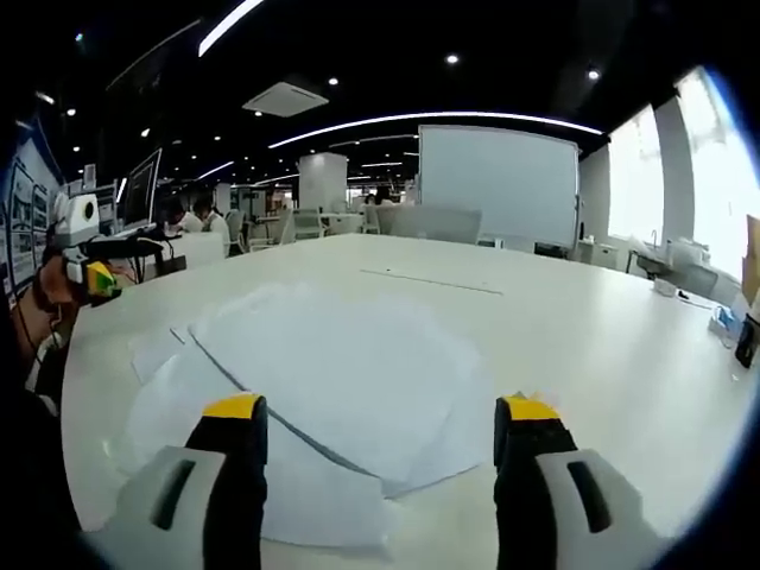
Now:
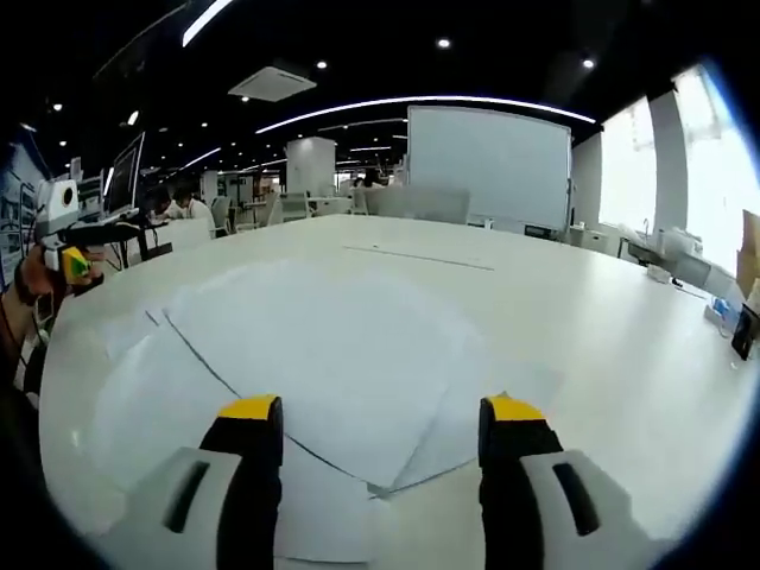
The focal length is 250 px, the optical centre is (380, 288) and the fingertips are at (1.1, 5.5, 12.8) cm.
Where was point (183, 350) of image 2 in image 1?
[211, 368]
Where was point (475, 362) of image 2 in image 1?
[480, 382]
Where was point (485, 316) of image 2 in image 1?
[490, 340]
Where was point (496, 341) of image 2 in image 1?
[501, 363]
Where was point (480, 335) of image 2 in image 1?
[485, 358]
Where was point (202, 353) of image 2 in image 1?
[230, 371]
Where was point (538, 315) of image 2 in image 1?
[542, 337]
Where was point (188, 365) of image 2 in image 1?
[217, 381]
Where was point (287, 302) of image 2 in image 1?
[307, 326]
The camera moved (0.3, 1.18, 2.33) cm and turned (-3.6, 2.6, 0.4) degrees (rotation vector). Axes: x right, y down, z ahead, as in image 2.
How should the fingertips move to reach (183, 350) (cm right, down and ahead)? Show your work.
Match in image 1: (211, 368)
Lens distortion: too large to triangulate
Depth ≈ 15.8 cm
Right of the camera ≈ -16.7 cm
Down from the camera ≈ 5.3 cm
Offset = (right, down, depth) - fingertips = (-16.7, 5.3, 15.8) - (1.1, 5.5, 12.8) = (-17.8, -0.2, 3.0) cm
Would the fingertips close on that exact spot? no
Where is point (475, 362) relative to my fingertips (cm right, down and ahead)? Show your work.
Match in image 1: (480, 382)
Lens distortion: too large to triangulate
Depth ≈ 16.8 cm
Right of the camera ≈ 6.9 cm
Down from the camera ≈ 5.4 cm
Offset = (right, down, depth) - fingertips = (6.9, 5.4, 16.8) - (1.1, 5.5, 12.8) = (5.8, -0.1, 4.0) cm
Would the fingertips close on that exact spot? no
